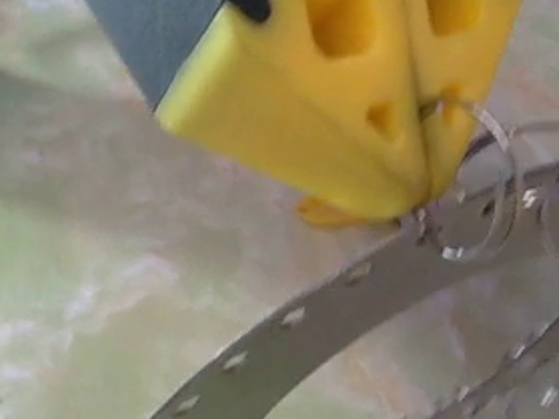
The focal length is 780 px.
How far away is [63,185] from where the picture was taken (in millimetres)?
343

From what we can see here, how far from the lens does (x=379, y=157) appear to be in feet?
0.34

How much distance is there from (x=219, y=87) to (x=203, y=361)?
207 mm

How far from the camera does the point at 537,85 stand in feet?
1.35

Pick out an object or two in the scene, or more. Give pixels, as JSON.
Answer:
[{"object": "keyring", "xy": [279, 355]}]

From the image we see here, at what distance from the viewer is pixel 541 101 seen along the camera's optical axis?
405mm

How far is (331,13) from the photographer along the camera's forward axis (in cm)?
10.3

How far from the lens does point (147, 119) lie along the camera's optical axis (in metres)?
0.37

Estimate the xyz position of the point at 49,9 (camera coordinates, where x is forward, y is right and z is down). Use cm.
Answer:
(41.9, -12.1, -10.6)

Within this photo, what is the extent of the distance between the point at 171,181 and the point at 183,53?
24.8cm

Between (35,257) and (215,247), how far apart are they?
71 mm

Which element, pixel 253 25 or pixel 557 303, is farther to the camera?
pixel 557 303

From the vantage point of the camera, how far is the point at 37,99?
1.231 feet

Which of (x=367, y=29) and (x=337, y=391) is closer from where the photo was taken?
(x=367, y=29)

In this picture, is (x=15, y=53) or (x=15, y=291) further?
(x=15, y=53)

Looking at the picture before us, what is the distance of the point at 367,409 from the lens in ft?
0.94

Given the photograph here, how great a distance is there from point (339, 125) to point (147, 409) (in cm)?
20.6

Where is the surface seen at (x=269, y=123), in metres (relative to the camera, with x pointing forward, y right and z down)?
(0.105, -0.001, -0.012)
